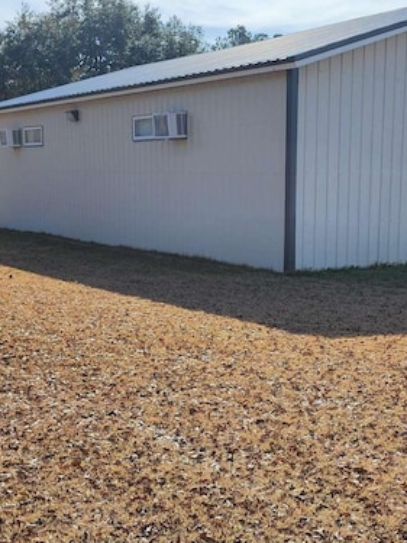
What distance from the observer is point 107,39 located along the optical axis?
3824 cm

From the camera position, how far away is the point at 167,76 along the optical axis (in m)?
13.6

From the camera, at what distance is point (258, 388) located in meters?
5.37

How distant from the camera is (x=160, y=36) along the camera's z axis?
126ft

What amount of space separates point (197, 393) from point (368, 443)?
4.50 ft

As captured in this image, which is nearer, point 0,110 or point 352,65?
point 352,65

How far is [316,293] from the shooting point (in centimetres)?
937

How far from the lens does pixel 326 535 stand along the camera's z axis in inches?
130

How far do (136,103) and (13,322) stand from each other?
24.4 feet

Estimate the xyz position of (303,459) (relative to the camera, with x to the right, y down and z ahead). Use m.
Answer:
(0.53, 0.99, 4.09)

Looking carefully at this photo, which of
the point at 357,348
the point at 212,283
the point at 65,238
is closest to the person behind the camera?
the point at 357,348

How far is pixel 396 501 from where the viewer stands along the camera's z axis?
3.59 metres

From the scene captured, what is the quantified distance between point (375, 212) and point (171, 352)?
19.5 feet

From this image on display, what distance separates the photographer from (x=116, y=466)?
408 centimetres

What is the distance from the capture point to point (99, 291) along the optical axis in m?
9.75

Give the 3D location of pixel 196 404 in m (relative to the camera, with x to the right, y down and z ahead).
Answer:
(-0.04, 0.85, 5.03)

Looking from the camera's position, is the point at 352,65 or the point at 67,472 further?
the point at 352,65

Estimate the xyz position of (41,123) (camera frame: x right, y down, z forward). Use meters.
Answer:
(-3.56, -3.26, 17.96)

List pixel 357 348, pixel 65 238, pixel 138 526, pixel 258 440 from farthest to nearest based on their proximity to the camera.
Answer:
pixel 65 238 → pixel 357 348 → pixel 258 440 → pixel 138 526

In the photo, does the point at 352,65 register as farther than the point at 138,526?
Yes

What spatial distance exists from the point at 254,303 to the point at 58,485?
5.05m

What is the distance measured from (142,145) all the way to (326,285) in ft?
17.9

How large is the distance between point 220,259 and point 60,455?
8207 millimetres
